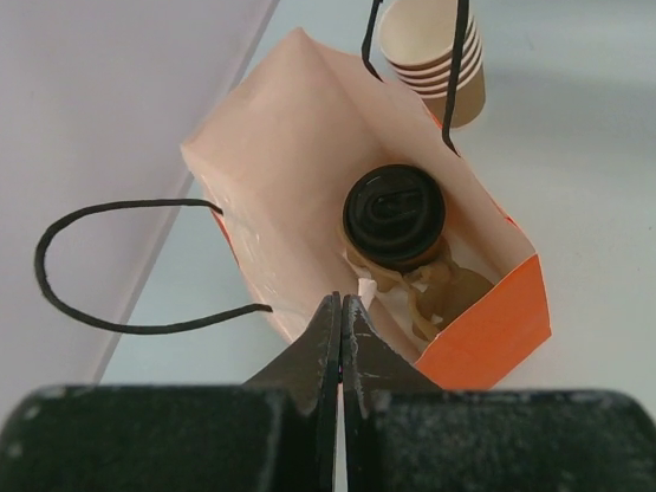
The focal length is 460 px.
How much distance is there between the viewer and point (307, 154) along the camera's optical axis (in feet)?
1.258

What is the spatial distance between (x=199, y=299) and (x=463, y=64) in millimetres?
429

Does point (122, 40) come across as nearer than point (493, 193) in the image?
No

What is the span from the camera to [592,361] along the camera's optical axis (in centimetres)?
39.1

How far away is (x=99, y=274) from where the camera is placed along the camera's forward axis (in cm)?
64.7

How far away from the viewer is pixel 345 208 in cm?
41.3

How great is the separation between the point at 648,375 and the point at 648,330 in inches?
1.47

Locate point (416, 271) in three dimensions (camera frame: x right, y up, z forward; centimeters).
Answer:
(8.2, -2.3, 42.2)

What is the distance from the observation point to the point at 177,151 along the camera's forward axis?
2.264 ft

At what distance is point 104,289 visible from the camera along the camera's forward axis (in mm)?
660

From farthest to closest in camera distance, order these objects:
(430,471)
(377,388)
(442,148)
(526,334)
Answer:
(526,334)
(442,148)
(377,388)
(430,471)

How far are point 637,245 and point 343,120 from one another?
0.935 feet

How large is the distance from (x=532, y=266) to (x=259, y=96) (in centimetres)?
21.3

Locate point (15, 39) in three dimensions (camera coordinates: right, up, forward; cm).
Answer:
(-32.6, 21.5, 49.4)

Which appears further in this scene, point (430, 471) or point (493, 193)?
point (493, 193)

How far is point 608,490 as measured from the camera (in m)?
0.028

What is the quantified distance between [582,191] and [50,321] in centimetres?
64.9

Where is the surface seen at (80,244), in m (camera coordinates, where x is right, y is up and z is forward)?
(-0.322, 0.002, 0.613)

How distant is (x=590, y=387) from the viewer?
38.7cm

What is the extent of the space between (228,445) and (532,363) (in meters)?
0.438

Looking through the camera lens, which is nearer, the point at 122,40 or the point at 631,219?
the point at 631,219

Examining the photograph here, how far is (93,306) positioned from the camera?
0.655 meters

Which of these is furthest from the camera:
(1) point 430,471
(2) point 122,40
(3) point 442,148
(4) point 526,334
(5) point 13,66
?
(2) point 122,40
